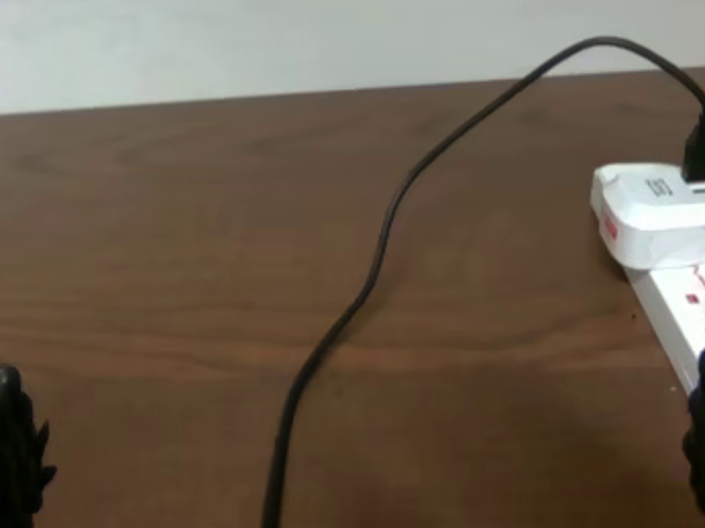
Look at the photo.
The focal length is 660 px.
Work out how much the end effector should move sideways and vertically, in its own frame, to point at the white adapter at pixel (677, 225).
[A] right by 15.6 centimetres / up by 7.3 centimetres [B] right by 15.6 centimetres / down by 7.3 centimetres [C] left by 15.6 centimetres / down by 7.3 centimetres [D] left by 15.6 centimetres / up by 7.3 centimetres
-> B
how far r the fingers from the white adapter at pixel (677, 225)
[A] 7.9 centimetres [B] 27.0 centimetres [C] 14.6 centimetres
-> B
